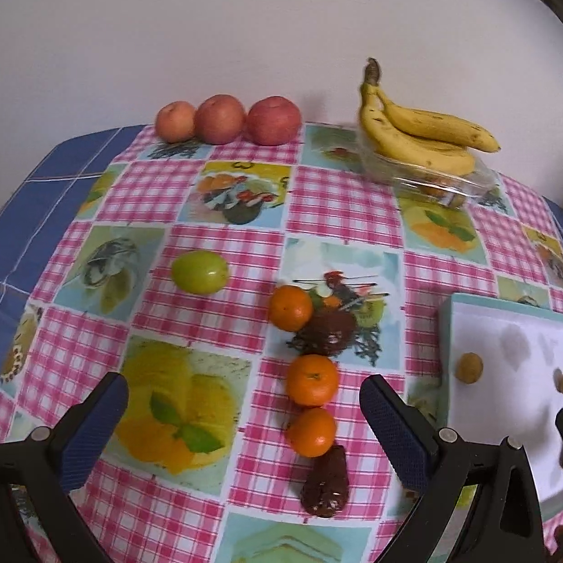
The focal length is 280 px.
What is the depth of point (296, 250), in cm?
25.9
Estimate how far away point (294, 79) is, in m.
0.33
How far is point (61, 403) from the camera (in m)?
0.21
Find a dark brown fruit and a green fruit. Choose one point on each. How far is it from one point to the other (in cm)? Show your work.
Dark brown fruit: pixel (323, 496), depth ≈ 13.9 cm
Green fruit: pixel (200, 271), depth ≈ 22.5 cm
Offset across the image ≈ 17.2 cm
Depth offset = 22.5 - 13.9 = 8.6 cm
Straight-line distance = √(offset across the image² + depth offset²) = √(17.2² + 8.6²) = 19.2 cm
